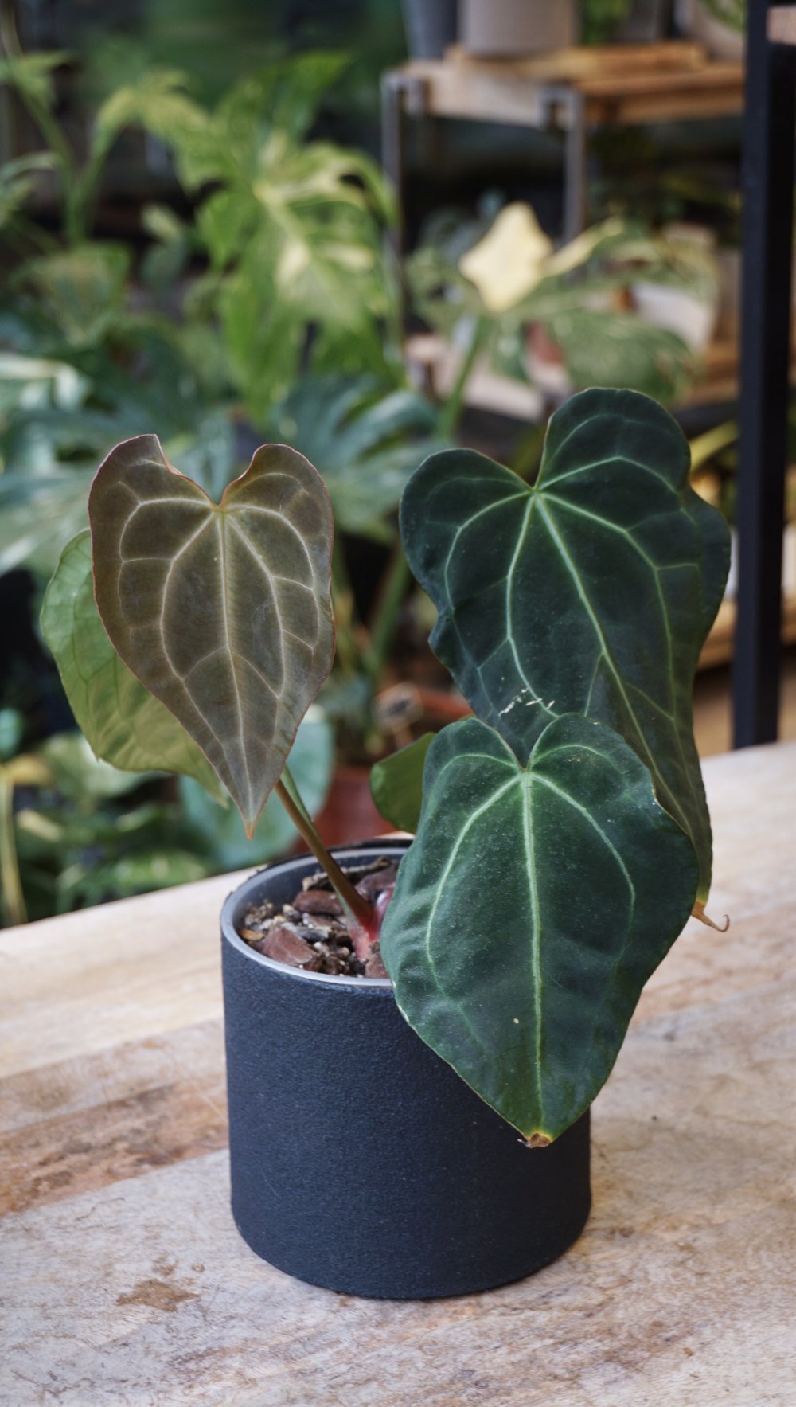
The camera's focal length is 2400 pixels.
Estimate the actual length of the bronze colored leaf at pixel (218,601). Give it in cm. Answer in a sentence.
The overall length of the bronze colored leaf at pixel (218,601) works out to 13 cm.
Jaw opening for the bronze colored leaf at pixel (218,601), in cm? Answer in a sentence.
Measured across, the bronze colored leaf at pixel (218,601) comes to 7 cm.
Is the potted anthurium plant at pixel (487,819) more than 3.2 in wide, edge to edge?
Yes
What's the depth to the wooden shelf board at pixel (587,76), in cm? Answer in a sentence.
From the lens, the wooden shelf board at pixel (587,76) is about 227 cm away.
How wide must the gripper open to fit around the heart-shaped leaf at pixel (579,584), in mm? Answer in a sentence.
The width across the heart-shaped leaf at pixel (579,584) works out to 105 mm.
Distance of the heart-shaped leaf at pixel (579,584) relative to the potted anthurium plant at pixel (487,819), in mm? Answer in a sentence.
Going straight from the potted anthurium plant at pixel (487,819) to the heart-shaped leaf at pixel (579,584) covers 90 mm.
